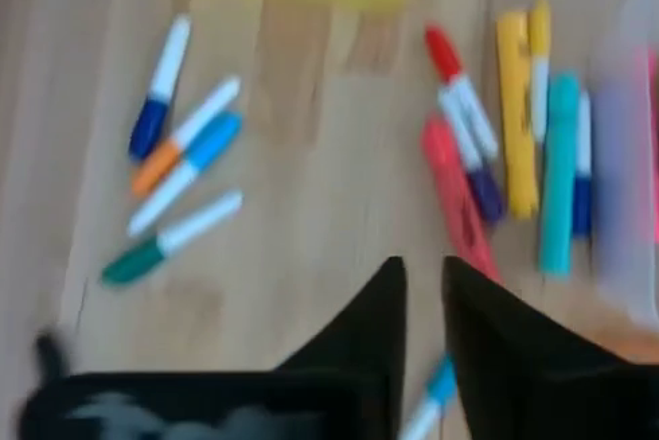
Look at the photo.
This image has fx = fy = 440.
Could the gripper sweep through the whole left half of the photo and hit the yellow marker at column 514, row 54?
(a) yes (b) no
(b) no
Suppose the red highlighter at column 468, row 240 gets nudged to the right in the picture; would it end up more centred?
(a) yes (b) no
(b) no
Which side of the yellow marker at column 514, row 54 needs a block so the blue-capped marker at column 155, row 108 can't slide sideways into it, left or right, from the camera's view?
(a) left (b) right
(a) left
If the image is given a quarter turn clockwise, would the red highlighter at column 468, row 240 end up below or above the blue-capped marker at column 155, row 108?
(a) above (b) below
(b) below
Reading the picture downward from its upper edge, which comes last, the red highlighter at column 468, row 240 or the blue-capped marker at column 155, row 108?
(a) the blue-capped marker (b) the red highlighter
(b) the red highlighter
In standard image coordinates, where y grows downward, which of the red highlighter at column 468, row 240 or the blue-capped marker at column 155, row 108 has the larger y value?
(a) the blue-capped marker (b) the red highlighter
(b) the red highlighter
